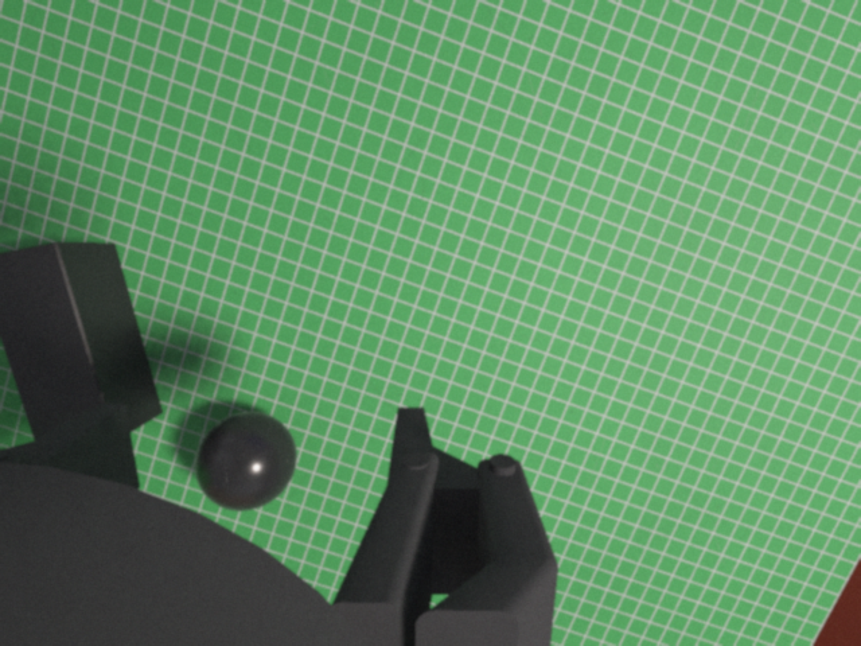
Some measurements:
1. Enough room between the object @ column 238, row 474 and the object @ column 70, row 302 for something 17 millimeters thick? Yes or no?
yes
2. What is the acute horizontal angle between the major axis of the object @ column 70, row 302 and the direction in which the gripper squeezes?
~79 deg
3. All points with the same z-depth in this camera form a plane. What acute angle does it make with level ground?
~9 deg
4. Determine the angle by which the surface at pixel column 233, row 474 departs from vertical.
~79 deg
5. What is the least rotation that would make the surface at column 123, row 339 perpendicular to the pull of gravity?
~90 deg
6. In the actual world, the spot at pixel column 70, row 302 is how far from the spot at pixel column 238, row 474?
~95 millimeters
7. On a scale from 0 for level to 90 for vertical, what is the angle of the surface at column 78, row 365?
~0 deg
